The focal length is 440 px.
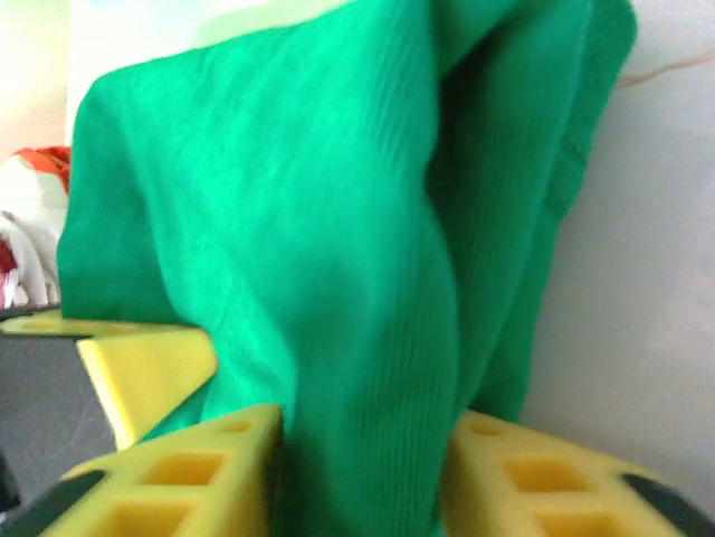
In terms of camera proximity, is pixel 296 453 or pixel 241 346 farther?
pixel 241 346

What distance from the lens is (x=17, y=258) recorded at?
0.246 metres

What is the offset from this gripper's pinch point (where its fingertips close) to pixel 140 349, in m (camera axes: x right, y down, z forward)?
(-0.065, -0.010, 0.035)

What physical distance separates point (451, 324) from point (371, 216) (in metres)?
0.020

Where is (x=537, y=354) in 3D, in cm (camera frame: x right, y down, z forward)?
(3.6, 1.7, 8.5)

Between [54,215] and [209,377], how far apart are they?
0.181 metres

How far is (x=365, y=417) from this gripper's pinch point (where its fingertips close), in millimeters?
32

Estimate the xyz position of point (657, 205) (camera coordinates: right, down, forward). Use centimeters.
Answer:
(4.9, -1.0, 7.1)

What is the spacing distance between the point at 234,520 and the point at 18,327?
11.1 cm

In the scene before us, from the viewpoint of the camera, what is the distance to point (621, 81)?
74 mm

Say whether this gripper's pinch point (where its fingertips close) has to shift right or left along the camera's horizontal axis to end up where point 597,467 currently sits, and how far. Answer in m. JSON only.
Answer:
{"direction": "right", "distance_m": 0.035}

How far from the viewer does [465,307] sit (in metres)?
0.069

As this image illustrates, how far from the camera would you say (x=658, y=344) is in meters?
0.071

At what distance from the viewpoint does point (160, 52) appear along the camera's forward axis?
0.227 metres

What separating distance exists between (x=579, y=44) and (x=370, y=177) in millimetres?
34

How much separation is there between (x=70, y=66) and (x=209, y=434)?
1.406 feet

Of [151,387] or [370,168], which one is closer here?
[370,168]

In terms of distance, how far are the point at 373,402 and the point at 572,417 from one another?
4.2cm

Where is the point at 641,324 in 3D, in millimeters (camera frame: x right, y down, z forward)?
(48, 9, 72)

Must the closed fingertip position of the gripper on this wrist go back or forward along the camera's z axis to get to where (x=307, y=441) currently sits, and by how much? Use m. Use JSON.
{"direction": "back", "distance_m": 0.022}

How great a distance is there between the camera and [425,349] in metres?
0.063

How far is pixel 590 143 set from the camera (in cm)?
7.4

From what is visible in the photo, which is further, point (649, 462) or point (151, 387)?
point (151, 387)

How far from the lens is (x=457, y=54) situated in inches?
2.38

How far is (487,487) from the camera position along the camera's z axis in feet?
0.204
